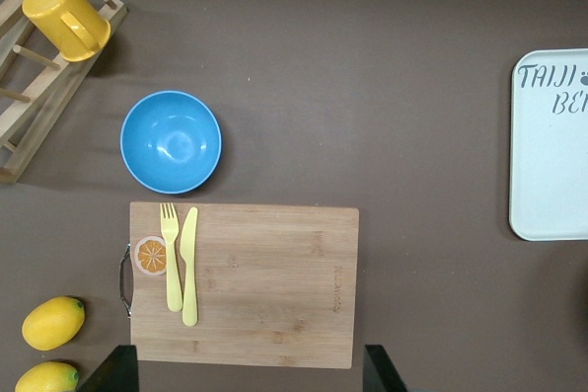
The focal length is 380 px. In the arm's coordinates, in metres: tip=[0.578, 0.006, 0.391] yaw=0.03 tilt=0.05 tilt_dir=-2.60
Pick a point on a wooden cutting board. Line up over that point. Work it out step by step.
Wooden cutting board: pixel (275, 266)
Where the gripper would land: (279, 222)
Offset right in the image ≈ -0.007 m
Offset up in the image ≈ -0.064 m
Image right, in the arm's axes = (cos(yaw), sin(yaw)) = (cos(0.03), sin(0.03)) = (1.000, 0.030)
Image up, in the arm's axes = (-sin(yaw), cos(yaw)) = (-0.030, 1.000)
Move = offset right * image right + offset up * image up = -0.007 * (1.000, 0.030) + (-0.064) * (-0.030, 1.000) = (-0.005, -0.064) m
New position = tip + move = (0.578, 0.006) + (-0.005, -0.064) = (0.573, -0.058) m
Distance to move = sqrt((-0.005)^2 + (-0.064)^2) = 0.064 m
Lined up before the move (within 0.02 m)? 0.064 >= 0.02, so no
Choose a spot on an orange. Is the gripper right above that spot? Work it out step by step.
Orange: pixel (150, 259)
Where the gripper would land: (279, 222)
Offset right in the image ≈ -0.189 m
Offset up in the image ≈ -0.050 m
Image right, in the arm's axes = (cos(yaw), sin(yaw)) = (cos(0.03), sin(0.03)) = (1.000, 0.030)
Image up, in the arm's axes = (-sin(yaw), cos(yaw)) = (-0.030, 1.000)
Move = offset right * image right + offset up * image up = -0.189 * (1.000, 0.030) + (-0.050) * (-0.030, 1.000) = (-0.188, -0.056) m
New position = tip + move = (0.578, 0.006) + (-0.188, -0.056) = (0.390, -0.050) m
Distance to move = sqrt((-0.188)^2 + (-0.056)^2) = 0.196 m
Lined up (within 0.02 m)? 0.196 >= 0.02, so no
